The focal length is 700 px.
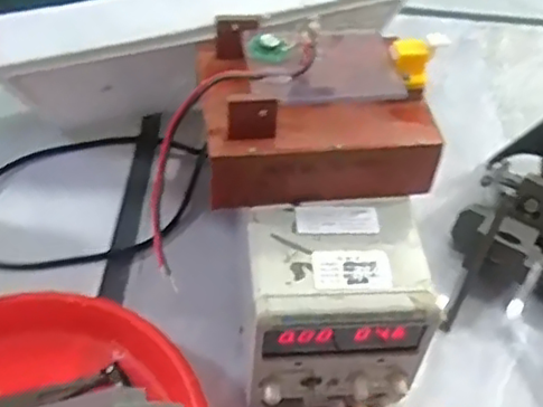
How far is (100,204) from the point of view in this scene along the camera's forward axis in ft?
2.311

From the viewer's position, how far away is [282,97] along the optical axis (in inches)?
18.70

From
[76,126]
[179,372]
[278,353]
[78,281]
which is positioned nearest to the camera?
[278,353]

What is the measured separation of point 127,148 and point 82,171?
5.3 centimetres

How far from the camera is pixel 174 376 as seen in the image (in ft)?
1.797

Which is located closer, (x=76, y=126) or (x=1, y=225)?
(x=1, y=225)

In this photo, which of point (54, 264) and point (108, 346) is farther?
point (54, 264)

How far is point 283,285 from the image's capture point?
1.522 feet

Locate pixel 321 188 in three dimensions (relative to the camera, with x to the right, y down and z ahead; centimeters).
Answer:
(3.7, -1.1, 50.7)

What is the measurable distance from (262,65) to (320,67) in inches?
1.72

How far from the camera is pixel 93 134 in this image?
77.7 centimetres

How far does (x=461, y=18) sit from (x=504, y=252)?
0.496 m

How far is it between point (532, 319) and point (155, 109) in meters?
0.452

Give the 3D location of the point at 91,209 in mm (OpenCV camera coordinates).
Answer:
(-179, 6, 701)

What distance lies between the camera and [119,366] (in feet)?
1.880

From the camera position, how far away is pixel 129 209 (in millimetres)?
690

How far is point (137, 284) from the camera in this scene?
0.649m

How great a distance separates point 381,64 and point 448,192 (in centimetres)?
27.7

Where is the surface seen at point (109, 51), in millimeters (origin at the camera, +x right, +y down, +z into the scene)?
(-128, -120, 555)

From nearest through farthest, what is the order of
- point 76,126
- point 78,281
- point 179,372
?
point 179,372, point 78,281, point 76,126

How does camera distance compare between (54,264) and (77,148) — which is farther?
(77,148)

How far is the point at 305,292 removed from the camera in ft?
1.515

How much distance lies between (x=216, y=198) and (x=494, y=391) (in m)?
0.300
